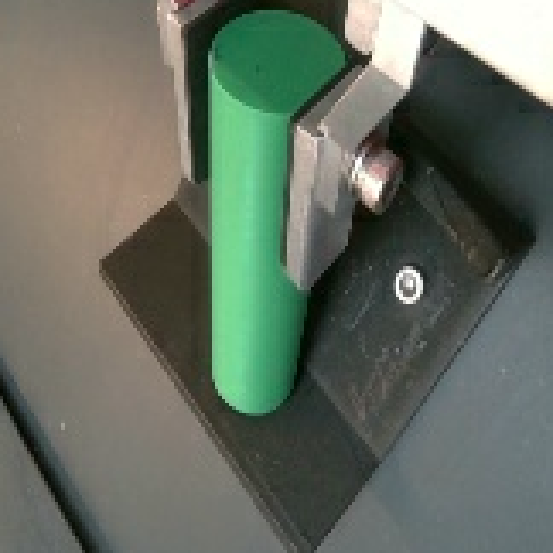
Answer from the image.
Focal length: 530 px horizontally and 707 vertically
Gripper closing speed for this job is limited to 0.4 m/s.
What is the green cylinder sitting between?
The green cylinder is between two silvery metal gripper jaws.
What's the as-the-crow-flies distance from the fixture at 397,343 to pixel 172,366?
About 83 mm
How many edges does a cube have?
A cube has twelve edges.
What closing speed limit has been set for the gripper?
The gripper closing speed is limited to 0.4 m/s.
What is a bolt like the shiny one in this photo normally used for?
A bolt is normally used to fasten parts together.
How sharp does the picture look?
Somewhat soft and low resolution
Distance from camera: which is greater, pixel 530,168 or pixel 25,295?
Pixel 25,295
Less than 94 mm from the camera: is that where pixel 305,394 is? (Y/N)
N
